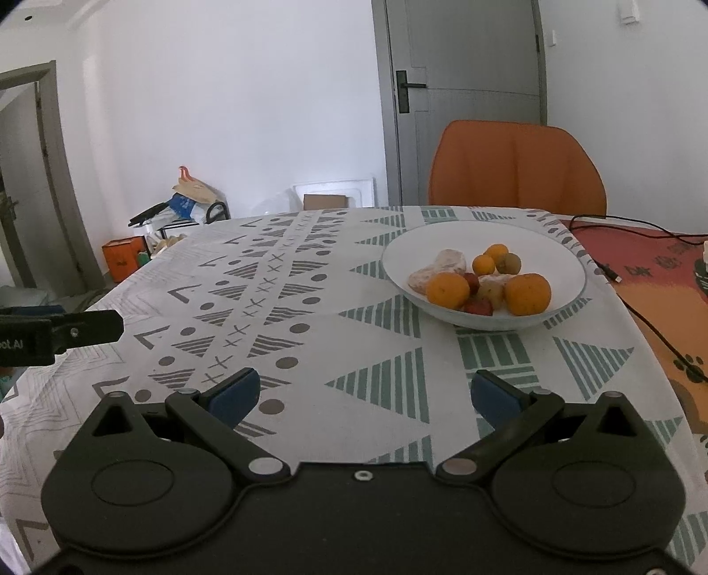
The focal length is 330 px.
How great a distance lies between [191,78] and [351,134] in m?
1.069

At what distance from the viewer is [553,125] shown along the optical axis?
1.295 meters

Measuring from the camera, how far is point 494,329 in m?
0.243

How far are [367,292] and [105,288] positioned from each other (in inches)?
108.05

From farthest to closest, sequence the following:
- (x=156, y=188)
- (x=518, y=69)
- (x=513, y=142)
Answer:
(x=156, y=188), (x=518, y=69), (x=513, y=142)

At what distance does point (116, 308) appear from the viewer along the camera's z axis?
352mm

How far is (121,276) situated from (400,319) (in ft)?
8.679

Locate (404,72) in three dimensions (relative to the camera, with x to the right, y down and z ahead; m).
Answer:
(0.199, -1.086, 1.368)

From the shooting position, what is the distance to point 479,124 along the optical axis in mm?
719

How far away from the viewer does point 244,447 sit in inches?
2.40

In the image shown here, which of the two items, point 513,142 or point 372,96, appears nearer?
point 513,142

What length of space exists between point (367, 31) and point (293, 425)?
176.0 cm

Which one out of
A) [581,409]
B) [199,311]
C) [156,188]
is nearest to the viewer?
[581,409]

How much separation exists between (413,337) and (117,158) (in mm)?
2549

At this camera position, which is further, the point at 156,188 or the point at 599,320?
the point at 156,188

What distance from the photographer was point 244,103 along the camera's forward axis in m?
1.538

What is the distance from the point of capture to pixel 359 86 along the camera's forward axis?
1.442 metres

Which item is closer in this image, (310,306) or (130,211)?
(310,306)

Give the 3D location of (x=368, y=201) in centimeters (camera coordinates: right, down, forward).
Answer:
(2.3, -48.8, 172.6)

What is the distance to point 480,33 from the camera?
1.192 m

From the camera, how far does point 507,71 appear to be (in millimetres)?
1275

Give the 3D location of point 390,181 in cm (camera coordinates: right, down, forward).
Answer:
(14.2, -58.4, 167.5)

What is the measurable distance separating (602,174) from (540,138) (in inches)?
20.57
